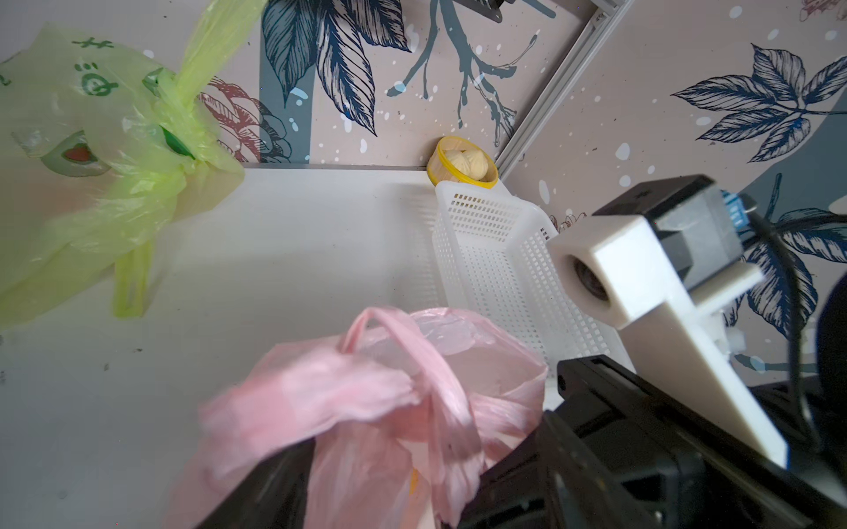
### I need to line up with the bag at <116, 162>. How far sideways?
Left 9.4 inches.

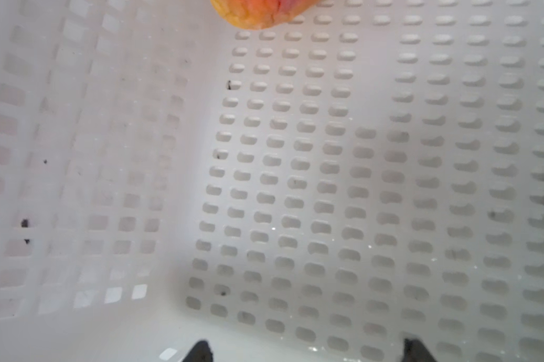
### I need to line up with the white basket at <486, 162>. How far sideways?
Right 3.2 inches.

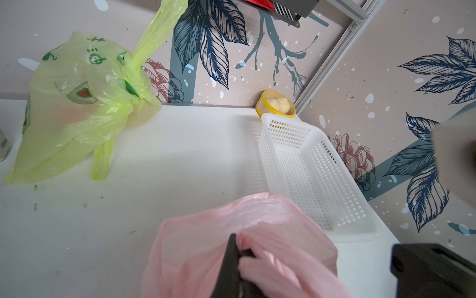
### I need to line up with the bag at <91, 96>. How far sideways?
Left 8.8 inches.

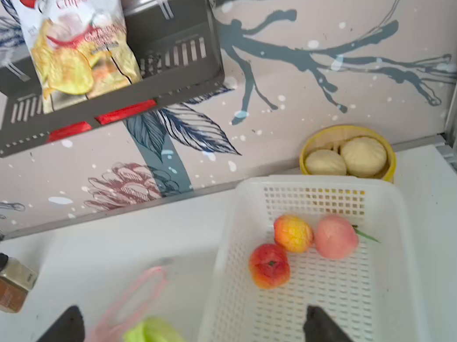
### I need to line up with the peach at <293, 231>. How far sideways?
Right 6.7 inches.

